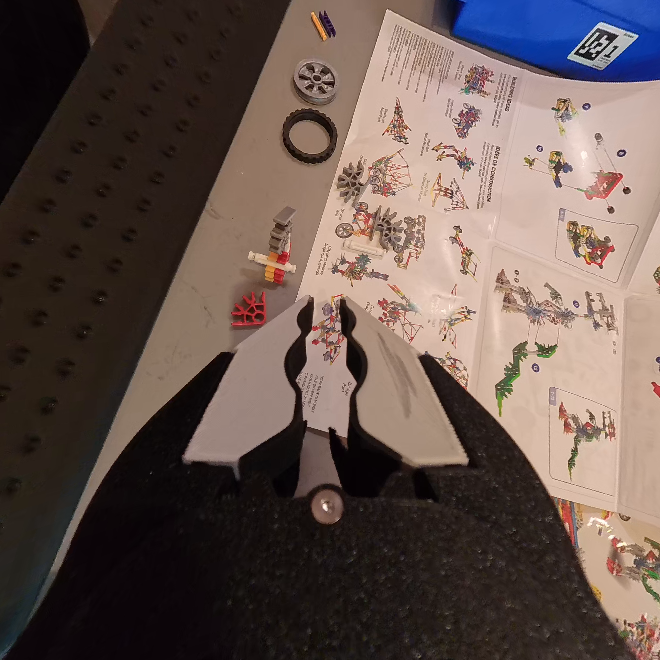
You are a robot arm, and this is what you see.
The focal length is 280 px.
| camera depth of the matt grey tabletop located at x=200, y=293 | 197 millimeters |
| extra camera distance the dimpled black mat located at x=107, y=161 compared to the surface at x=302, y=570 | 135 millimeters |
| measured depth of the surface at x=474, y=234 | 236 millimeters |
